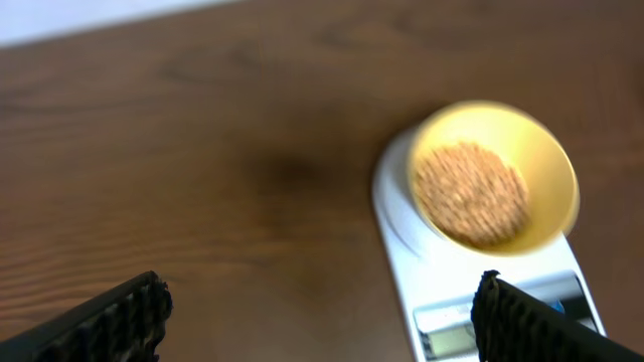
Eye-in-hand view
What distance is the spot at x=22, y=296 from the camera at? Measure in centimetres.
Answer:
30.1 cm
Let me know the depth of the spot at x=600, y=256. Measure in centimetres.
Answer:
29.3 cm
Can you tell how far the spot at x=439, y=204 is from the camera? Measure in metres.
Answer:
0.261 m
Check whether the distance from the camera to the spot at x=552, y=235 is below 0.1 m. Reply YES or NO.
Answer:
NO
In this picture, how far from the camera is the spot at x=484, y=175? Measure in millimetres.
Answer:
272 mm
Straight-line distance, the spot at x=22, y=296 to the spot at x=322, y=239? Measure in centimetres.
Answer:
28.3 cm
